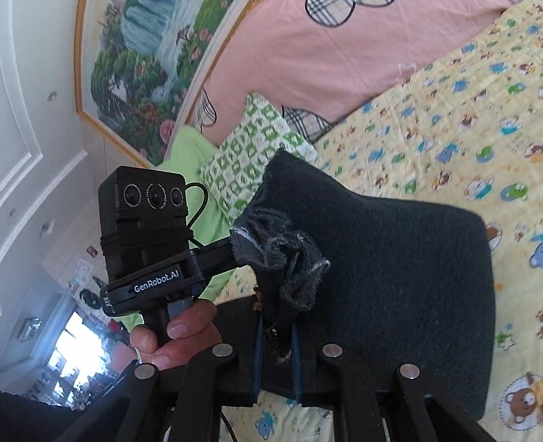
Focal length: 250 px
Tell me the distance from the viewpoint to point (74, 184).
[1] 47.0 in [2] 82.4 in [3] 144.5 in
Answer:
2
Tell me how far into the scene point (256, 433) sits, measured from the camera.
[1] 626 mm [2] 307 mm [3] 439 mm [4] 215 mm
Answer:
4
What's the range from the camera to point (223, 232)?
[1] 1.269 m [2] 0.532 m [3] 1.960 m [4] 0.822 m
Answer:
4
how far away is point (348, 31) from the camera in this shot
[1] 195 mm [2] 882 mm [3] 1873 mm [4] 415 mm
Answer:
4
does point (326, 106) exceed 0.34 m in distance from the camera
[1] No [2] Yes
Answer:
2
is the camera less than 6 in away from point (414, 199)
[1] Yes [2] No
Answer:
2
